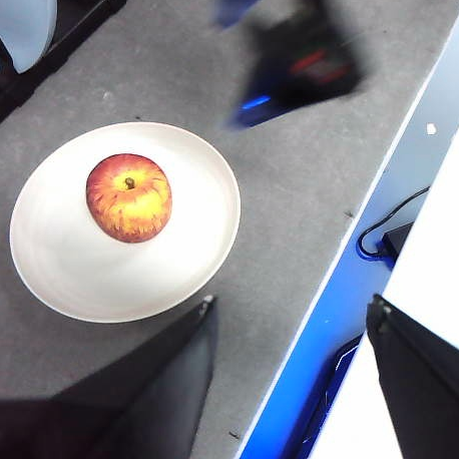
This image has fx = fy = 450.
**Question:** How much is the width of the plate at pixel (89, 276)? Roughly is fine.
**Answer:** Approx. 0.20 m

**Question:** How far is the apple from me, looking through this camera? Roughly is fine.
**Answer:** Approx. 0.38 m

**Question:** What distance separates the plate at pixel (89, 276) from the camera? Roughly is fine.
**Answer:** Approx. 0.40 m

